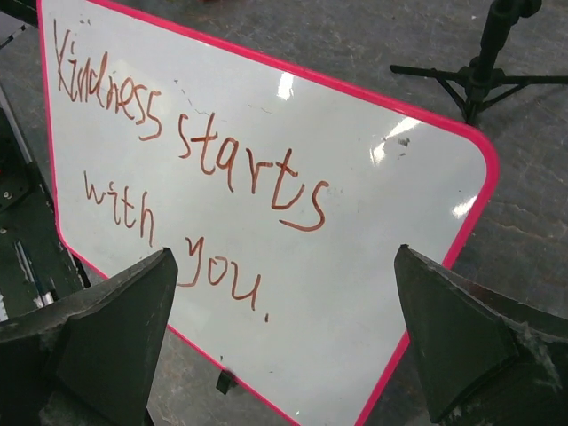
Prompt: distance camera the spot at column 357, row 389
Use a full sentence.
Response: In this image, the depth of the spot at column 357, row 389 is roughly 29.5 cm.

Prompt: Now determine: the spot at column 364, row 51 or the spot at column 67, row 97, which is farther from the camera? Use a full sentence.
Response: Of the pair the spot at column 364, row 51 and the spot at column 67, row 97, the one farther out is the spot at column 364, row 51.

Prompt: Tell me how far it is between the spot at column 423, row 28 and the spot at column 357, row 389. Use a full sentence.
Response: The distance of the spot at column 423, row 28 from the spot at column 357, row 389 is about 41.7 cm.

